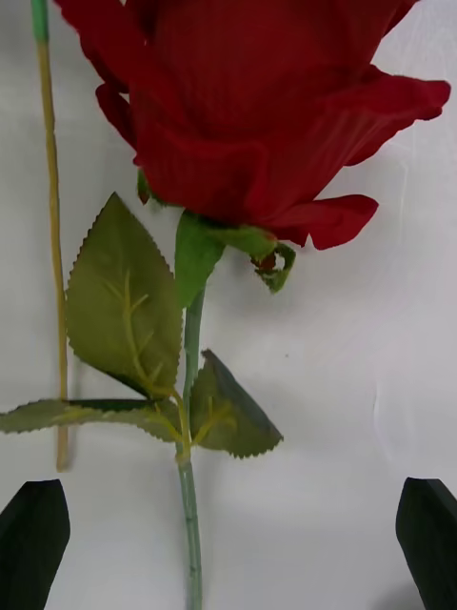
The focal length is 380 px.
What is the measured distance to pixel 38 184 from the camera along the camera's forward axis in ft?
0.447

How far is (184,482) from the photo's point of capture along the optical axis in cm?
16.5

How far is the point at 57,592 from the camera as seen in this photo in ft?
0.594

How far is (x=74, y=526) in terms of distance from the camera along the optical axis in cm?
17.2

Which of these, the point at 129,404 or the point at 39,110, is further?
the point at 39,110

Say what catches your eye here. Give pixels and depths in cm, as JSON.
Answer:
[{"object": "leaves", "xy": [125, 296], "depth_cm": 13.2}]

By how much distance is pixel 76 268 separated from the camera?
0.412ft

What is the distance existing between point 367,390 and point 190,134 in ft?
0.412

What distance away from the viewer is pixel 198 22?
66 mm

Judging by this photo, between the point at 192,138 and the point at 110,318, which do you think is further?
the point at 110,318

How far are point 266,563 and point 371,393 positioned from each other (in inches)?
3.83

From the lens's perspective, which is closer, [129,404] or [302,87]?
[302,87]

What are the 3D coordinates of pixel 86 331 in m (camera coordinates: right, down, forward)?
(-0.045, 0.008, 0.123)

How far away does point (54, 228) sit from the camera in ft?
0.460

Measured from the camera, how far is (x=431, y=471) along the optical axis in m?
0.162

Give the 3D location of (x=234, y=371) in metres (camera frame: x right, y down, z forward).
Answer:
(0.004, 0.026, 0.153)

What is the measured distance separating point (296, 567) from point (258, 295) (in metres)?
0.133

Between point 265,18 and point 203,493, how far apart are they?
0.553ft
